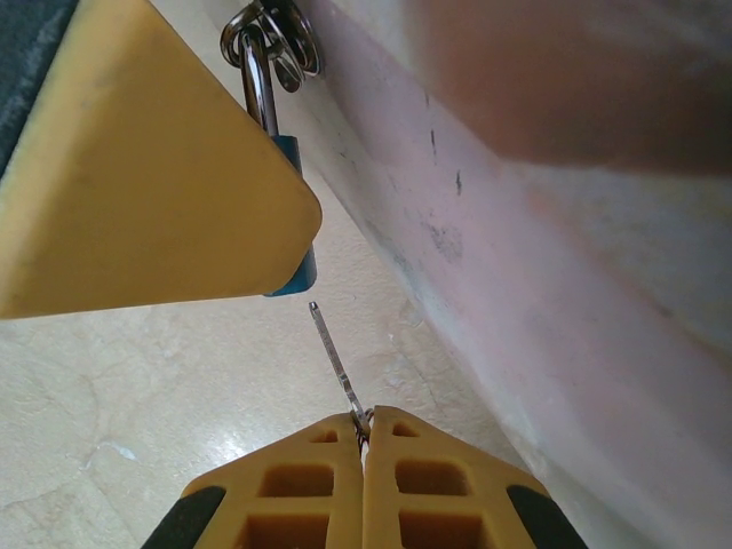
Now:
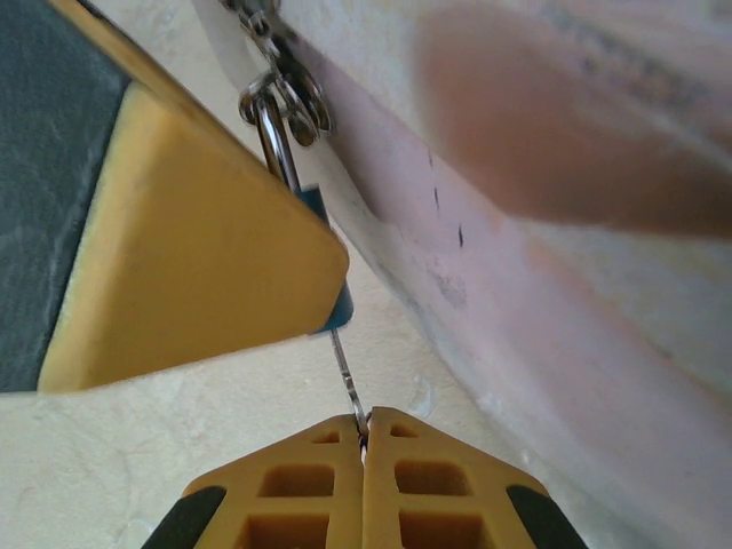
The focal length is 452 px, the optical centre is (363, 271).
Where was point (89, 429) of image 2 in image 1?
[48, 356]
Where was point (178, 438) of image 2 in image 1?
[151, 359]
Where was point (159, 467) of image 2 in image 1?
[130, 389]
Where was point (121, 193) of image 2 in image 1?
moved
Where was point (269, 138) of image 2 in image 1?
moved
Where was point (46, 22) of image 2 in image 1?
out of view
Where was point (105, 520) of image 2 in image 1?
[71, 446]
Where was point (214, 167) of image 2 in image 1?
moved
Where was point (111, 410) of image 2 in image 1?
[73, 335]
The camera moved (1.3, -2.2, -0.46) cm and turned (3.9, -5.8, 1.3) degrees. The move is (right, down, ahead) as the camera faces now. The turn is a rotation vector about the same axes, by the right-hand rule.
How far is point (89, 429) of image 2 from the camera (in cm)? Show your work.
In image 1: (48, 356)
Lens distortion: small
Corrected for the turn = (48, 356) rotated by (-3.9, 5.8, -1.3) degrees = (110, 388)
Shift in y = 388 − 429 = -41 px
Pixels from centre = 388 − 271 = 117 px
Depth = (focal length × move down − pixels from centre × move ahead) ÷ shift = (452 × (-2.2) − 117 × (-0.46)) ÷ (-41) = (-994.4 − (-53.82)) ÷ (-41) = -940.58 ÷ (-41) = 22.9 cm
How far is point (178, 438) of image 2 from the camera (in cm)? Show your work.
In image 1: (151, 359)
Lens distortion: small
Corrected for the turn = (151, 359) rotated by (-3.9, 5.8, -1.3) degrees = (204, 391)
Shift in y = 391 − 438 = -47 px
Pixels from centre = 391 − 271 = 120 px
Depth = (focal length × move down − pixels from centre × move ahead) ÷ shift = (452 × (-2.2) − 120 × (-0.46)) ÷ (-47) = (-994.4 − (-55.2)) ÷ (-47) = -939.2 ÷ (-47) = 20.0 cm
